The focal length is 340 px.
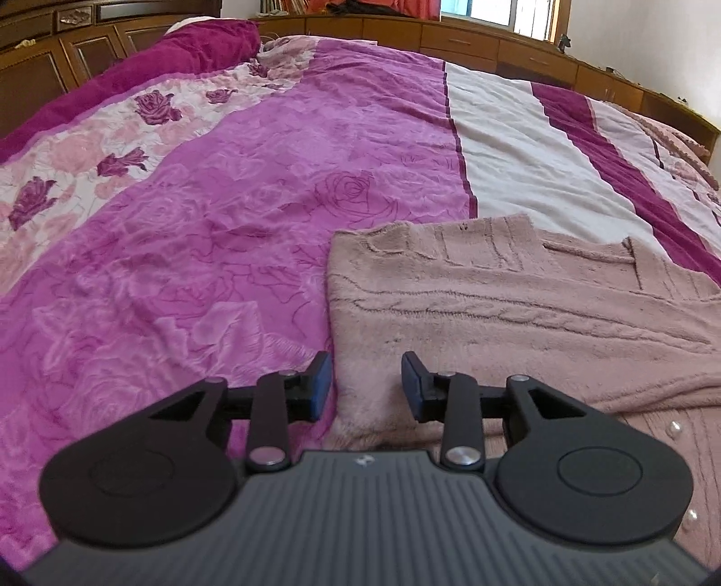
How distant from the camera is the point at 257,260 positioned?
245 mm

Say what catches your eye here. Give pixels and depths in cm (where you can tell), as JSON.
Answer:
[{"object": "dusty-pink cable-knit sweater", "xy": [517, 310]}, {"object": "maroon velvet pillow", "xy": [180, 49], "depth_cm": 65.2}, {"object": "bedspread", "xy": [216, 235], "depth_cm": 26.7}]

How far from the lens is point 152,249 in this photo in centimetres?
24.7

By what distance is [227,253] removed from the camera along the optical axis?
25.0 centimetres

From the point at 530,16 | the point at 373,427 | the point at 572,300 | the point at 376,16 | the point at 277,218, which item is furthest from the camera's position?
the point at 530,16

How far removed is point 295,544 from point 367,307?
178mm

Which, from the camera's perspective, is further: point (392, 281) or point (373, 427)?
point (392, 281)

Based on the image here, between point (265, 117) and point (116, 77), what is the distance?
1.247 ft

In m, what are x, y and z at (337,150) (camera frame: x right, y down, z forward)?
(-0.038, -0.169, 0.424)

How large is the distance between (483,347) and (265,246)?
0.586 feet

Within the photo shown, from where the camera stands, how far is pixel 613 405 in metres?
0.151

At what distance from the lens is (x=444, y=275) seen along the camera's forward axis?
0.802ft

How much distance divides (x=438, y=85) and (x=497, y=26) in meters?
2.165

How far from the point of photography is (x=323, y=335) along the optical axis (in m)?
0.198

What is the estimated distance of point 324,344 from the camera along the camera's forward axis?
7.62 inches

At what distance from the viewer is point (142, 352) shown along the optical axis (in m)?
0.172

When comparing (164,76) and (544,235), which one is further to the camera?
(164,76)

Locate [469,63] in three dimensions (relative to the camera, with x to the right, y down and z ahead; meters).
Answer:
(0.691, -1.416, 1.817)
